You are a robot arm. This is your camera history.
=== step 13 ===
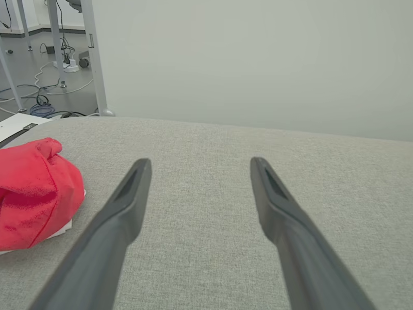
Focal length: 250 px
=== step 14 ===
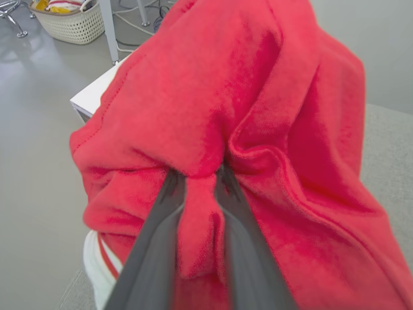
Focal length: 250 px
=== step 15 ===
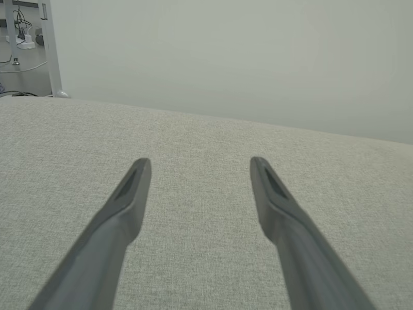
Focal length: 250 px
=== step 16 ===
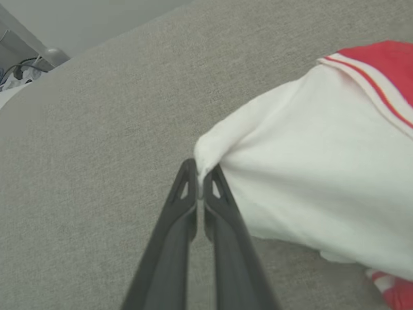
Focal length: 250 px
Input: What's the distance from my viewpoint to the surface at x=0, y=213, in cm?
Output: Roughly 26.5cm.
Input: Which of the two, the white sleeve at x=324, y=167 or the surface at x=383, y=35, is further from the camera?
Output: The surface at x=383, y=35 is farther.
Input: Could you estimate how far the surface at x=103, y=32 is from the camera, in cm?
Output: Estimated at 54.5cm.
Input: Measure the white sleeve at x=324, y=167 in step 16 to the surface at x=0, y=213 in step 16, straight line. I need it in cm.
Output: Around 32.8cm, point to point.
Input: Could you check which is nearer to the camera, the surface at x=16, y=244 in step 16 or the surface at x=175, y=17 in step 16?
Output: The closer one is the surface at x=16, y=244 in step 16.
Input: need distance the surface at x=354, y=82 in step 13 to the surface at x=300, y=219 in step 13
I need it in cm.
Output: Around 67.4cm.
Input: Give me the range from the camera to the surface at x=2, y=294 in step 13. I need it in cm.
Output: Estimated at 19.4cm.
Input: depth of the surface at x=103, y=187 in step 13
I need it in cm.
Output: 29.8cm, roughly.
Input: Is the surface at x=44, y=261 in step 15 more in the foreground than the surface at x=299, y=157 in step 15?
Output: Yes
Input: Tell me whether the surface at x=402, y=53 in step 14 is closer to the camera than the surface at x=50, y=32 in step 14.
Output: Yes
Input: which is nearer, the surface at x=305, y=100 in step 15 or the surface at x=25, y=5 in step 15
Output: That would be the surface at x=305, y=100 in step 15.
